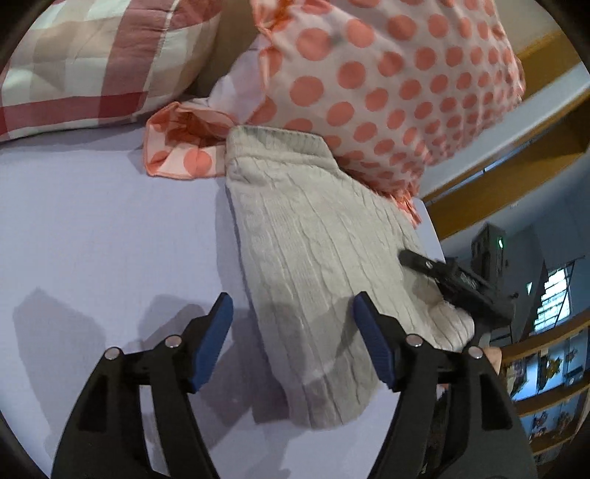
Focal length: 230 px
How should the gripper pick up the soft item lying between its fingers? Pinch a fold of the fabric gently and lift slowly so it doesn't snag or drag the things next to it.
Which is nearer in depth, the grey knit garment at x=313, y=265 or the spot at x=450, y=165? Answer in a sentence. The grey knit garment at x=313, y=265 is nearer.
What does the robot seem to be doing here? It looks like two grippers are handling a piece of cloth on a table, maybe to fold or straighten it.
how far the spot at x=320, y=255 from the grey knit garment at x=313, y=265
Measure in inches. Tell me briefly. Around 0.4 in, point to point.
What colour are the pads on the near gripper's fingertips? They're dark blue.
